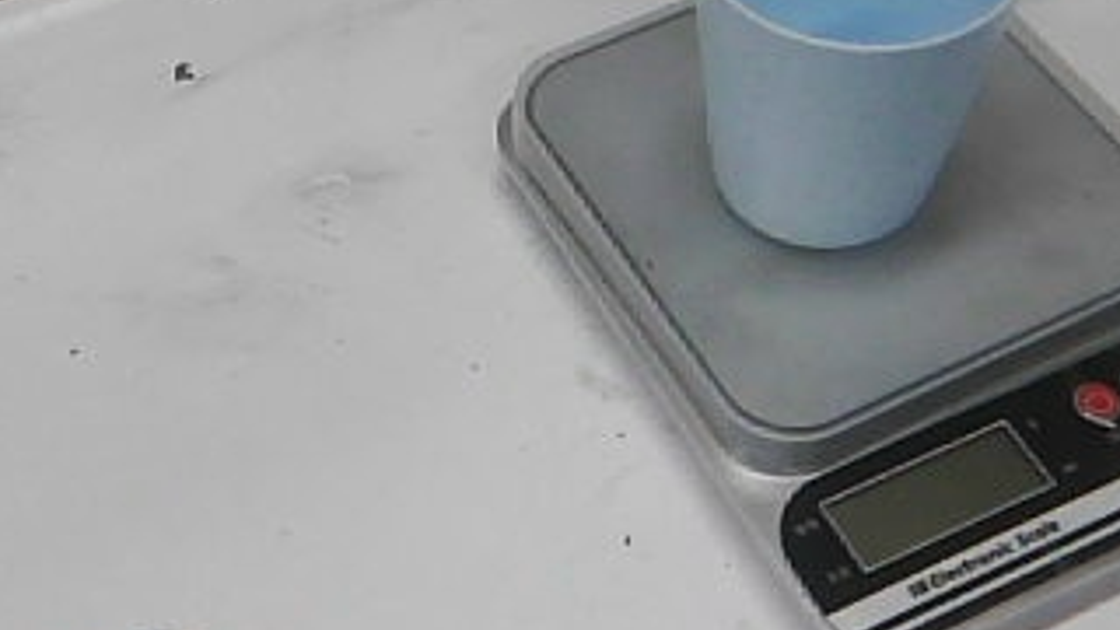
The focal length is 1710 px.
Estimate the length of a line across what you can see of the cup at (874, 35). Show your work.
True span ≈ 6.6 cm
Edges: (698, 35), (999, 35)
Span in pixels = 999 − 698 = 301 px
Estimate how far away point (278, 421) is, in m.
0.459
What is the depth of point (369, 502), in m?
0.443
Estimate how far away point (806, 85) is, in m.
0.378
